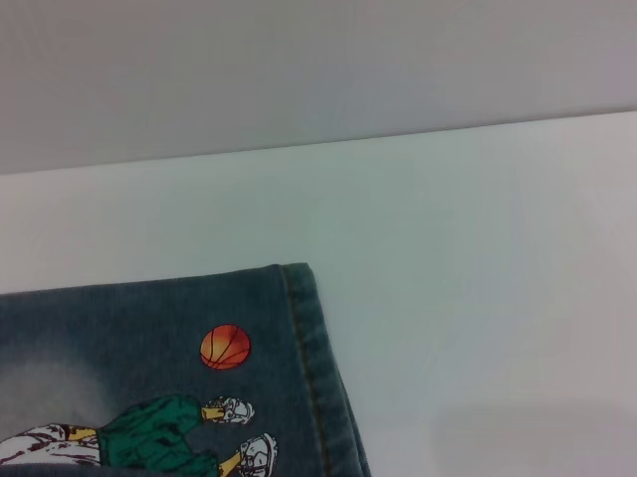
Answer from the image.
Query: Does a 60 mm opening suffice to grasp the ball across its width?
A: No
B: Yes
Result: B
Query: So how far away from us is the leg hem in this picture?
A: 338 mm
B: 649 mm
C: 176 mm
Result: A
